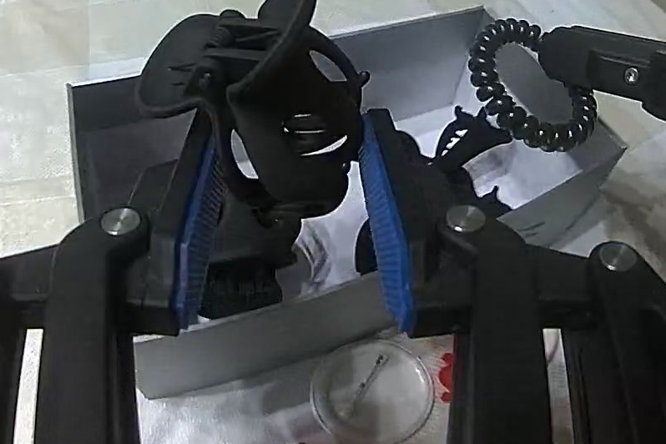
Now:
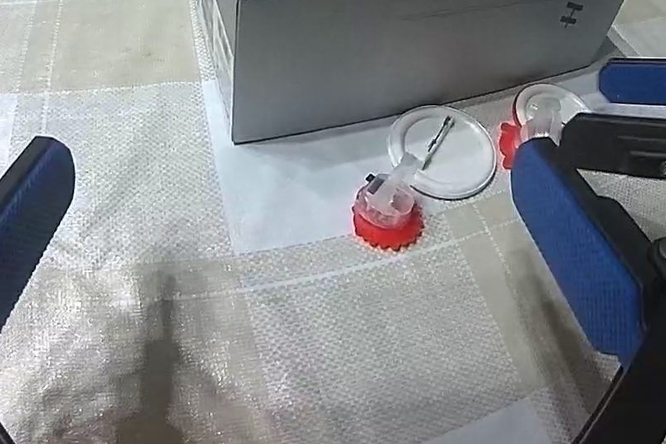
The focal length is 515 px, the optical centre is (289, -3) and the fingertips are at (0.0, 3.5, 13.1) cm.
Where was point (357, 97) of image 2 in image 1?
[277, 352]
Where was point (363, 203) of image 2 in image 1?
out of view
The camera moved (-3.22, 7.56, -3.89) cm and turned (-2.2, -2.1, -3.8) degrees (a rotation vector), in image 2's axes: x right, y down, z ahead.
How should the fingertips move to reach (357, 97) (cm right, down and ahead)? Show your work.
Same point in image 1: (277, 352)
Lens distortion: too large to triangulate
Depth by eye: about 18.0 cm
Right of the camera = (x - centre x) * depth / focal length = (357 - 289) * 18.0 / 515 = 2.4 cm
Down from the camera = (y - centre y) * depth / focal length = (97 - (-3)) * 18.0 / 515 = 3.5 cm
Offset = (right, down, depth) - fingertips = (2.4, 3.5, 18.0) - (0.0, 3.5, 13.1) = (2.4, 0.0, 4.9) cm
Between the fingers? no
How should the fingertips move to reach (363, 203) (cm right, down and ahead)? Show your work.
Same point in image 1: out of view, so can't triangulate
Depth by eye: about 15.2 cm
Right of the camera: about 2.3 cm
Down from the camera: about 6.5 cm
Offset = (right, down, depth) - fingertips = (2.3, 6.5, 15.2) - (0.0, 3.5, 13.1) = (2.3, 3.0, 2.1) cm
Between the fingers? no
